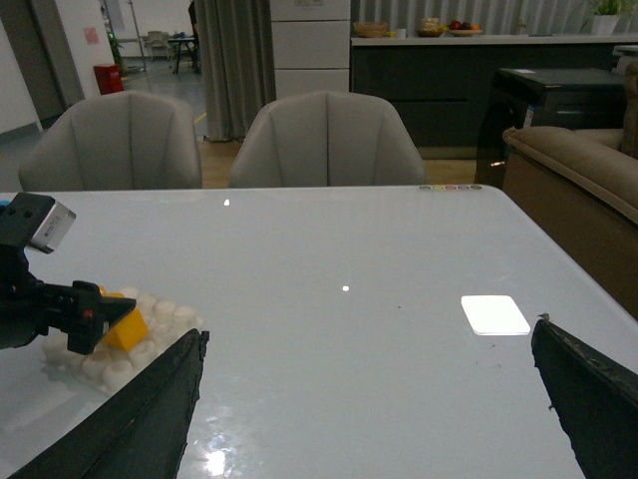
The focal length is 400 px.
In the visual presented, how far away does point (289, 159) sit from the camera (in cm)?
99.7

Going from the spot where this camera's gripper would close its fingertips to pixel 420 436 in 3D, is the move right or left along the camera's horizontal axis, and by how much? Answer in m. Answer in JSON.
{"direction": "right", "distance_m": 0.085}

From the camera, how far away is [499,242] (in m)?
0.671

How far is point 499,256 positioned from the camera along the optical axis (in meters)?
0.630

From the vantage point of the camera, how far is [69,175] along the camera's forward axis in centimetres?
96.8

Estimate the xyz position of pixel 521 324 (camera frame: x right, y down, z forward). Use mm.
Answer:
(254, 101, 495)

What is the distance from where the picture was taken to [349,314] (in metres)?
0.514

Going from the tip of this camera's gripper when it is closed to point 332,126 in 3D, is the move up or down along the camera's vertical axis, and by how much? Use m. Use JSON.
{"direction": "up", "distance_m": 0.311}

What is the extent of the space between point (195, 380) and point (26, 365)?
0.463 meters

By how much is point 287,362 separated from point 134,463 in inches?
15.19

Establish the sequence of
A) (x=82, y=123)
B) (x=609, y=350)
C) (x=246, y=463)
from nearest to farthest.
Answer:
(x=246, y=463) < (x=609, y=350) < (x=82, y=123)

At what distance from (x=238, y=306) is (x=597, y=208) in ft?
3.279

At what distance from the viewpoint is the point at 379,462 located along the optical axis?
0.345 m

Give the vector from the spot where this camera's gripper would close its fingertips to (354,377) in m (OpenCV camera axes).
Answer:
(0.030, 0.120, 0.324)

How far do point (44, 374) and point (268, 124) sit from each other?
716mm

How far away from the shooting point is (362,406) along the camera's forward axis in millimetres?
394

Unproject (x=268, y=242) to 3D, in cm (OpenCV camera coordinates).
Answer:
(-8.6, -0.2, 67.9)

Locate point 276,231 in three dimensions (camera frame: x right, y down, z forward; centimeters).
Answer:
(-7.7, -2.4, 71.4)

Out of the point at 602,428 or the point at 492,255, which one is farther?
the point at 492,255

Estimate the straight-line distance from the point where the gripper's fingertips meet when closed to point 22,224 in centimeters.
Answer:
30.4

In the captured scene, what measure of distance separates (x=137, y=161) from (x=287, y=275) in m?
0.605

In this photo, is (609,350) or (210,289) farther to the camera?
(210,289)

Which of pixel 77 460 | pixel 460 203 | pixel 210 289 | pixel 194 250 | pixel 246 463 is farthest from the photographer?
pixel 460 203

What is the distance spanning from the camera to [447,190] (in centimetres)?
85.8

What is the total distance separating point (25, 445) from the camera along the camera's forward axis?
0.358 metres

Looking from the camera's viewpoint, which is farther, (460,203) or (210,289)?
(460,203)

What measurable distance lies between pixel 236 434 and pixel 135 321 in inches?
6.36
